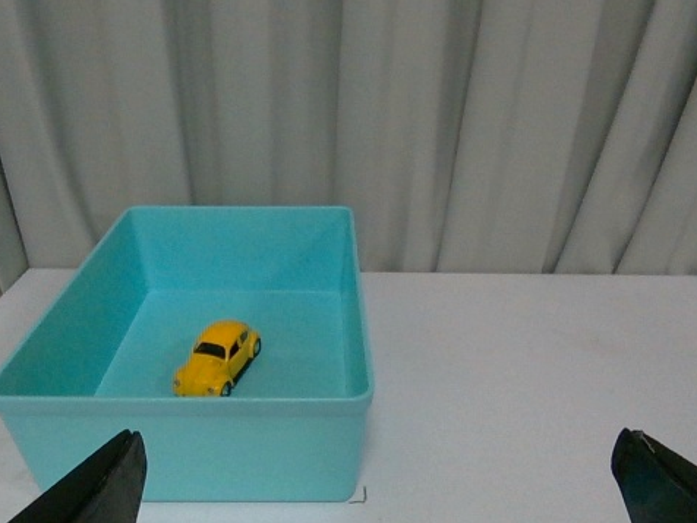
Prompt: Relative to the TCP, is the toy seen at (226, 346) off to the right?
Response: no

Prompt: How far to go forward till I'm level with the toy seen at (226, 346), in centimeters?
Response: Approx. 32.8 cm.

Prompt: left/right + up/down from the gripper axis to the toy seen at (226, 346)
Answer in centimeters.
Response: Left 8.5 cm; down 19.8 cm.

